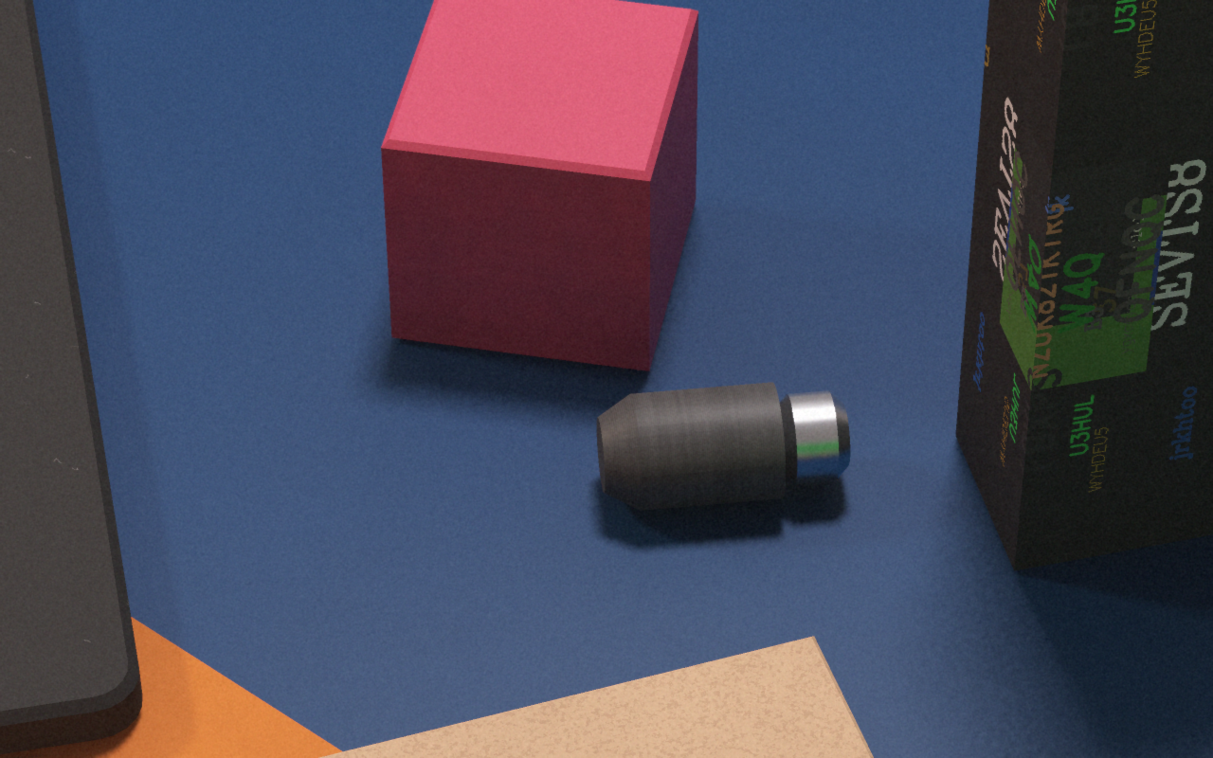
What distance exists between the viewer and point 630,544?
81.8 cm

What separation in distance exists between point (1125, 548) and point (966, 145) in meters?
0.129

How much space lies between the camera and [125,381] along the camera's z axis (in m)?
0.853

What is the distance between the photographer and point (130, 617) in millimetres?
790

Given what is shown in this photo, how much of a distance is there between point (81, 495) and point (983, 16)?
25.5 centimetres

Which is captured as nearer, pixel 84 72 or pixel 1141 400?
pixel 1141 400

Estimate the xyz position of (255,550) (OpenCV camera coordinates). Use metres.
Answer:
(-0.071, 0.035, 0.818)

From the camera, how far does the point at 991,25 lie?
0.761 meters

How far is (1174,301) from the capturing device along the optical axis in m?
0.769

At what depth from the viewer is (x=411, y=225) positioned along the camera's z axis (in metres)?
0.837

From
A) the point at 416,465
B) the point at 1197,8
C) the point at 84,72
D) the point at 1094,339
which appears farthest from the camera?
the point at 84,72

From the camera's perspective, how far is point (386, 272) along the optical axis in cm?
87.8

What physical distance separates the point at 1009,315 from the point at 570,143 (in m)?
0.101

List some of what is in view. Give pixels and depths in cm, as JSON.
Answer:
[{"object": "plug", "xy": [719, 444], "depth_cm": 81.0}]

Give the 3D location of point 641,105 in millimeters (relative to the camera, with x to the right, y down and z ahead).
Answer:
(7, -56, 831)

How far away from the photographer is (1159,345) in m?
0.776

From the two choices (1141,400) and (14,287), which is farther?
(14,287)

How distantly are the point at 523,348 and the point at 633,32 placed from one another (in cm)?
7.0
